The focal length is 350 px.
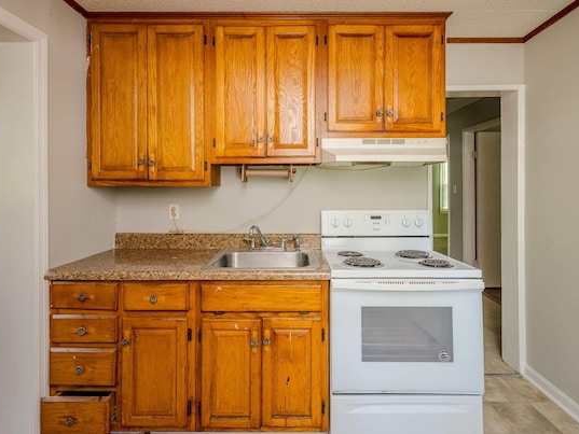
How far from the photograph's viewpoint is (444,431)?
5.26ft

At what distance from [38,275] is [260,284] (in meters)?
1.03

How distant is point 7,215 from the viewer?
1634 mm

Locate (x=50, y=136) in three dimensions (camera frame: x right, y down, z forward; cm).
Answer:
(-115, -39, 170)

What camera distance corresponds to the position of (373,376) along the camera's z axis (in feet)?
5.29

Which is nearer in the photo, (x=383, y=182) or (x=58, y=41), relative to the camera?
(x=58, y=41)

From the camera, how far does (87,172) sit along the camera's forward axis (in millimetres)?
2005

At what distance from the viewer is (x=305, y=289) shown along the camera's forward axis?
5.41 feet

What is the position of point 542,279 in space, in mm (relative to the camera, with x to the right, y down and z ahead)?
(1588, 392, 2152)

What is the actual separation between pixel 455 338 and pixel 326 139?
119 cm

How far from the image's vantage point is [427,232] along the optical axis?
7.45 ft

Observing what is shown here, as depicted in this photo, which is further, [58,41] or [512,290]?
[512,290]

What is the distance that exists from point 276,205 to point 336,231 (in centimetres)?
44

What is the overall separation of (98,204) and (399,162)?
181 cm

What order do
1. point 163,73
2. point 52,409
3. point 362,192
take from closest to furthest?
point 52,409, point 163,73, point 362,192

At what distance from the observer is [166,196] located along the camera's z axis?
234 cm

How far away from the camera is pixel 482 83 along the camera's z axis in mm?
2313

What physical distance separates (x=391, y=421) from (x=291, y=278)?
2.66 ft

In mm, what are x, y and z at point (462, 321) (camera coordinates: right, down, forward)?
(806, 488, 1611)

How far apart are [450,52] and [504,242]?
1389 mm

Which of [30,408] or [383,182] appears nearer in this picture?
[30,408]

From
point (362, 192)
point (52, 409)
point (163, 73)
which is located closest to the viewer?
point (52, 409)

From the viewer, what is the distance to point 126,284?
1.66 metres
